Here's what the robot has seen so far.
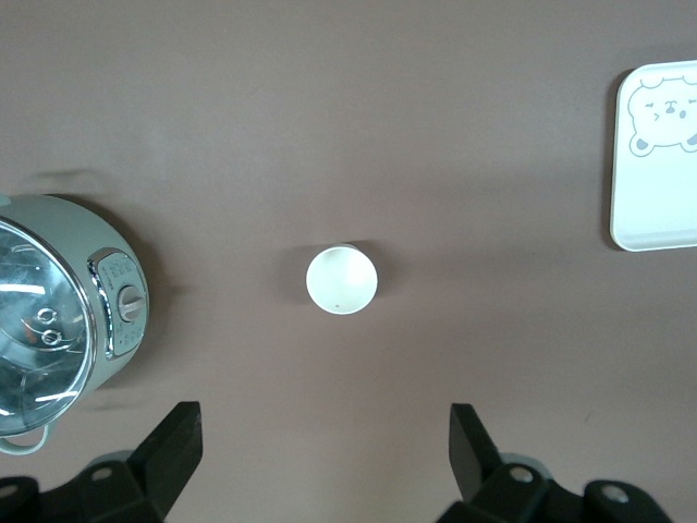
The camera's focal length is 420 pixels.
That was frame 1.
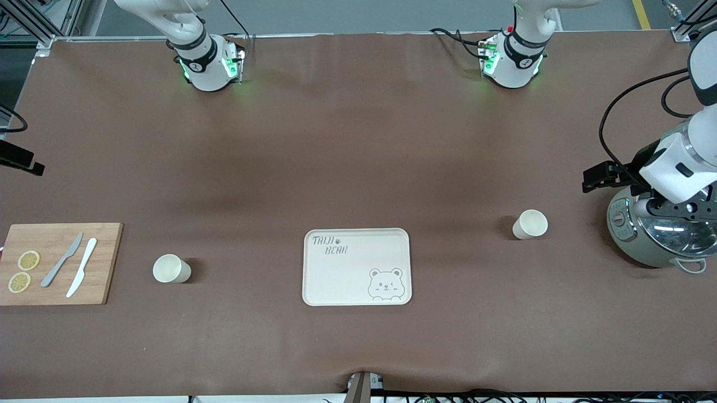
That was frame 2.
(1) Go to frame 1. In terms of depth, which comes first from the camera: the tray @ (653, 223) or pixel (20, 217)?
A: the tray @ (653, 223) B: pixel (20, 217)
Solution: B
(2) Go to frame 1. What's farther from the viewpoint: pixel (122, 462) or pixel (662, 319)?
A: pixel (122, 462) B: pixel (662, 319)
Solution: B
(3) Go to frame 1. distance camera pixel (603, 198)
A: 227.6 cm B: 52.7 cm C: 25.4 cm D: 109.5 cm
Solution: B
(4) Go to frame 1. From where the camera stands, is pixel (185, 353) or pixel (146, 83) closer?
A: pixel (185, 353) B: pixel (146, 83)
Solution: B
